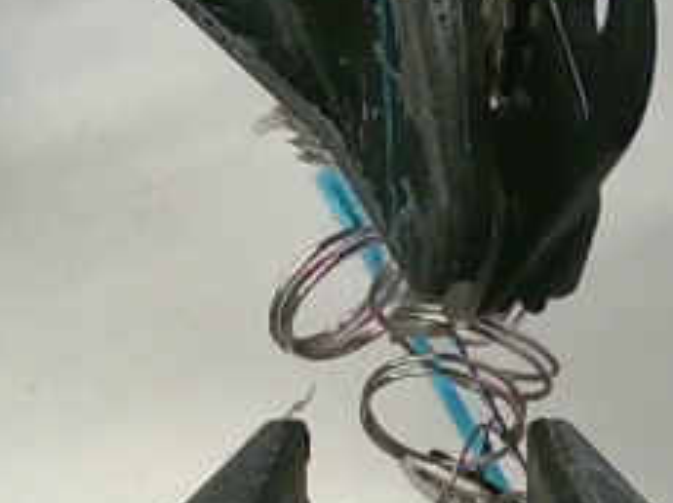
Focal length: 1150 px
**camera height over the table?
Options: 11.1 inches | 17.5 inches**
17.5 inches

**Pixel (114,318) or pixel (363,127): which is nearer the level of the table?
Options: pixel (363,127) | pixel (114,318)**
pixel (114,318)

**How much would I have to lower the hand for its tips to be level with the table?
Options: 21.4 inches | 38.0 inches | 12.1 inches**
12.1 inches

